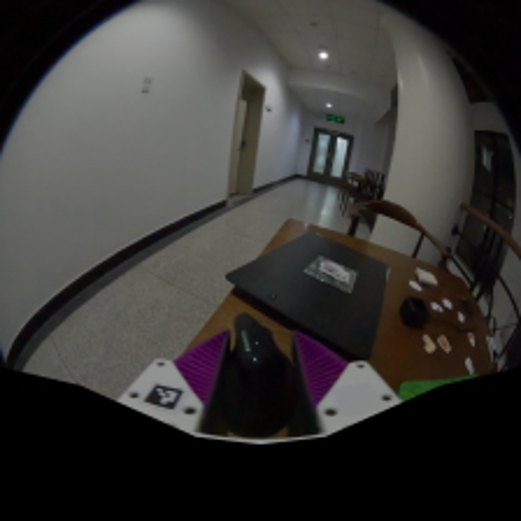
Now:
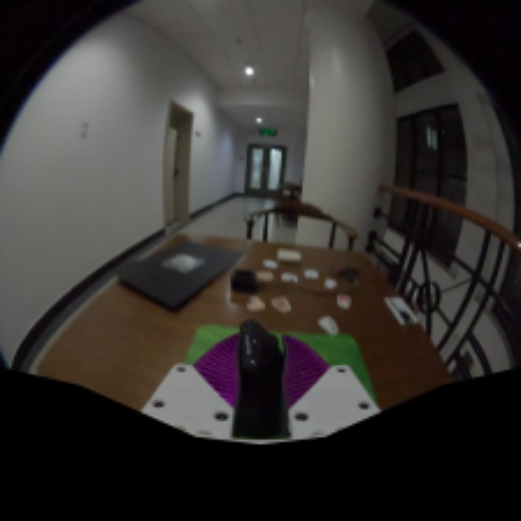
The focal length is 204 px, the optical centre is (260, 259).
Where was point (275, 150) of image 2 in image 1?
[341, 138]
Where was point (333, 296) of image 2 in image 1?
[466, 333]
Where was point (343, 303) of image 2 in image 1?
[471, 342]
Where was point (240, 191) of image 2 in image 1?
[303, 174]
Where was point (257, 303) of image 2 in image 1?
[429, 343]
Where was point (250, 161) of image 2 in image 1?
[315, 145]
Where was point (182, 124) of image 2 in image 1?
[253, 97]
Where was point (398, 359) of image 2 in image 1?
out of view
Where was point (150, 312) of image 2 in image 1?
hidden
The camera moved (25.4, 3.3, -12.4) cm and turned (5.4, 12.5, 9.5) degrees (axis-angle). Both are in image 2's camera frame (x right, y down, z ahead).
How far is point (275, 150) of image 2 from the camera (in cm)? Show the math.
Same point in image 1: (341, 138)
Lens distortion: too large to triangulate
Depth by eye ≈ 618.6 cm
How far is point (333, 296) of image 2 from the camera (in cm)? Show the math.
Same point in image 1: (466, 333)
Lens distortion: too large to triangulate
Depth by eye ≈ 43.1 cm
